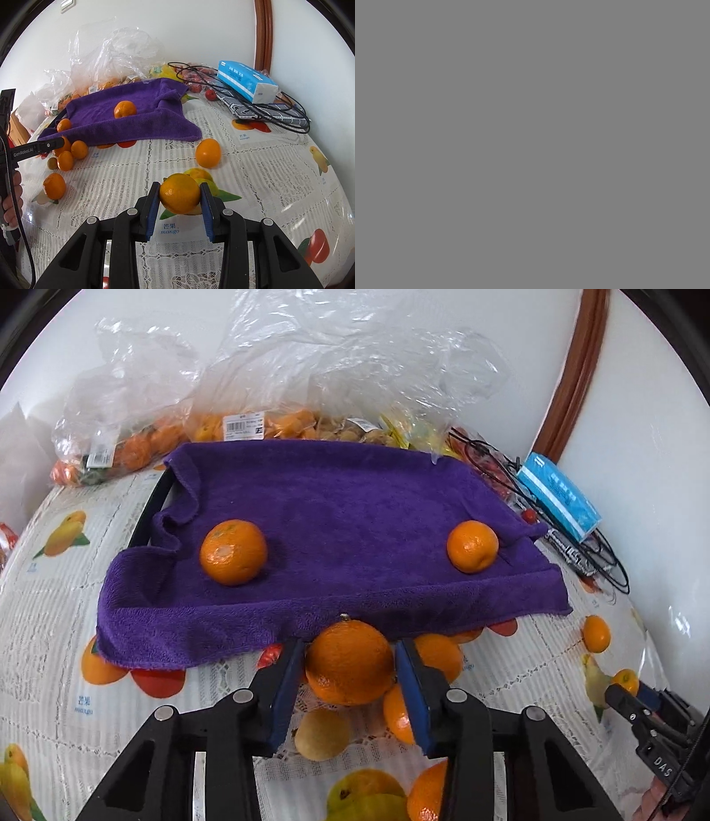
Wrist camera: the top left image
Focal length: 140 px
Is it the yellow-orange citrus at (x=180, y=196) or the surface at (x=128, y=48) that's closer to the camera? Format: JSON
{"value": "yellow-orange citrus at (x=180, y=196)"}

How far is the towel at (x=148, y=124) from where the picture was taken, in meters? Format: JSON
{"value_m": 0.202}

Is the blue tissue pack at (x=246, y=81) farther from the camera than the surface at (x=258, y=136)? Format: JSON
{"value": true}

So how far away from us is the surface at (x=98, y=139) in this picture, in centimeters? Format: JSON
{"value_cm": 20.8}

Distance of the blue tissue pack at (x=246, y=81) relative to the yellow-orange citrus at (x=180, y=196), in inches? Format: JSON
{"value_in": 11.1}

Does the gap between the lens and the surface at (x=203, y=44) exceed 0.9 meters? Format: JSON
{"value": false}

